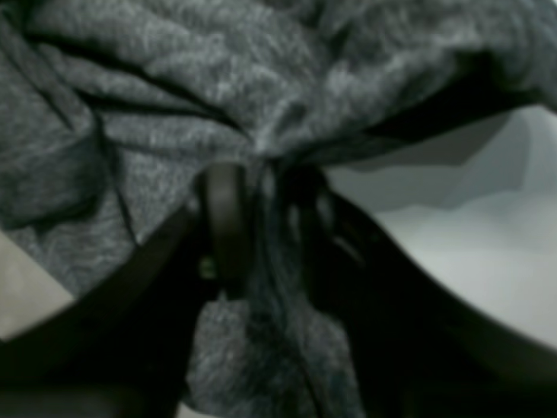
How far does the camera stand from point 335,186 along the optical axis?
4.62 inches

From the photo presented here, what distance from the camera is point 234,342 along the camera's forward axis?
0.12 meters

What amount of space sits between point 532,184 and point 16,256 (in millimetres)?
240

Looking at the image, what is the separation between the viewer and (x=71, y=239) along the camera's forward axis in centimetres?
13.7

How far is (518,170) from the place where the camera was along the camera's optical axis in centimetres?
10.6

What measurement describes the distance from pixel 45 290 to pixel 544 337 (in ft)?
0.74

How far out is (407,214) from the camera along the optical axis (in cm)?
11.7

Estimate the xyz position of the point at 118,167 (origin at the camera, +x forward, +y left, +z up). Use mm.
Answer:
(134, 66, 17)

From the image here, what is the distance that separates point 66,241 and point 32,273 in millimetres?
62

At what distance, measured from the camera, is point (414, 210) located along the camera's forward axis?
0.12 meters

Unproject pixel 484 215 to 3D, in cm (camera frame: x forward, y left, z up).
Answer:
(11.1, -6.9, -0.2)

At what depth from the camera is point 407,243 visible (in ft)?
0.39

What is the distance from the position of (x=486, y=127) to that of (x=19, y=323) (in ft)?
0.81

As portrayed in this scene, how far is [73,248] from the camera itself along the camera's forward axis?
0.14 metres

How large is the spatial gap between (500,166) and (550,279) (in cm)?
4.1

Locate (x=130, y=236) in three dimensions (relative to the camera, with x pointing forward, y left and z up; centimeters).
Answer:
(13.4, 6.2, -1.1)

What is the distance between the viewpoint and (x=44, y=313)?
0.577 feet
